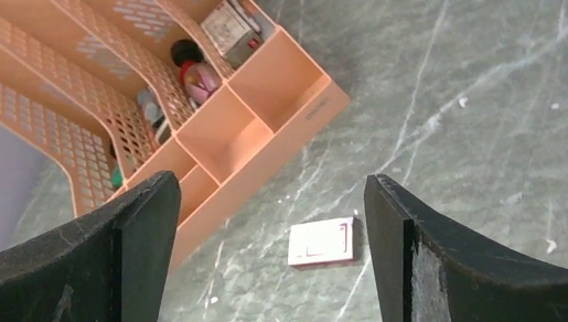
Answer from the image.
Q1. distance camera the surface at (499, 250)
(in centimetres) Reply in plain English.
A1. Approximately 8.4 centimeters.

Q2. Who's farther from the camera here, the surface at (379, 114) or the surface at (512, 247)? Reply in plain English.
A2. Farther: the surface at (379, 114)

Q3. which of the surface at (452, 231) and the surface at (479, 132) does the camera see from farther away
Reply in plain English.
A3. That would be the surface at (479, 132).

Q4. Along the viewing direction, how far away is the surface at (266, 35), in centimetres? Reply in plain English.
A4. Its depth is about 61.9 centimeters.

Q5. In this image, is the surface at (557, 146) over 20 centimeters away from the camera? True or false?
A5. True

